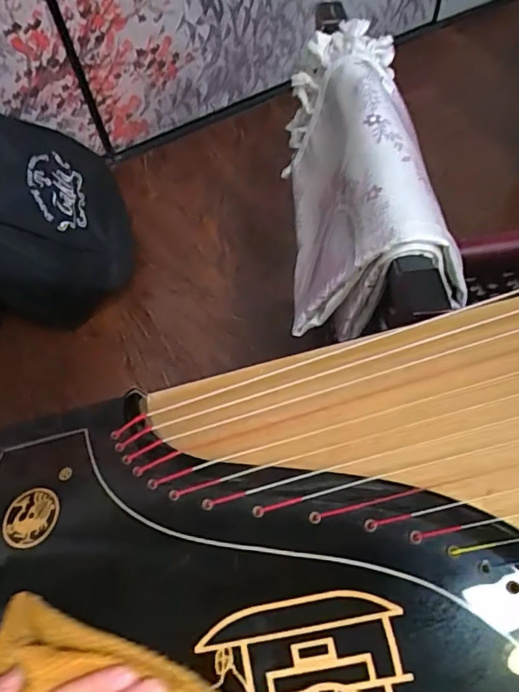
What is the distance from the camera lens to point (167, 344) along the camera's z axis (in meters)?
1.088

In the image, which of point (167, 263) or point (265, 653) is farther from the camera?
point (167, 263)

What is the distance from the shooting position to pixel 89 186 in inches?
42.12

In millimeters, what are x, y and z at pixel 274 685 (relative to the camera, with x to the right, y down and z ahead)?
(8, 184, 289)

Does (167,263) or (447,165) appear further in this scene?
(447,165)

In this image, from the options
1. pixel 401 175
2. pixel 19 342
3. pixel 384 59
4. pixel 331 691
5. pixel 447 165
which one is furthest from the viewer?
pixel 447 165

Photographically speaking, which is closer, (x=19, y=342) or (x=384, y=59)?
(x=384, y=59)

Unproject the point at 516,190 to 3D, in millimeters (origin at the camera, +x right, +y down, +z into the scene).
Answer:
(600, -362, 1249)

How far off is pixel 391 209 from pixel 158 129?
38.80 inches

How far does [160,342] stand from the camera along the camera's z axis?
108.9 centimetres

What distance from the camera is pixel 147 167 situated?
1228mm

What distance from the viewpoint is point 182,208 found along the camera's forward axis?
1226 millimetres

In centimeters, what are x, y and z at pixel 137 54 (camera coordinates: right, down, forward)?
(-23.7, -56.9, 104.5)

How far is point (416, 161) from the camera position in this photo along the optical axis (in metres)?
0.471

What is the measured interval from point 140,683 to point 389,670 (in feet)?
0.436

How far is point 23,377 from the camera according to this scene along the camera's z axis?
3.367 feet

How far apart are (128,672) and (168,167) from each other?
1.114m

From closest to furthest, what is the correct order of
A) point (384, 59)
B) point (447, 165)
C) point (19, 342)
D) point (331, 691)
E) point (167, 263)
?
point (331, 691)
point (384, 59)
point (19, 342)
point (167, 263)
point (447, 165)

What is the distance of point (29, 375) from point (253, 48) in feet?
2.781

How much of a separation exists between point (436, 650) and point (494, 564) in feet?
0.179

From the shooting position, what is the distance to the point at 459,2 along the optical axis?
4.930ft

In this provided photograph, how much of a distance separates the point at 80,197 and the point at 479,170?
909 millimetres

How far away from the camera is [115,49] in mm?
1079
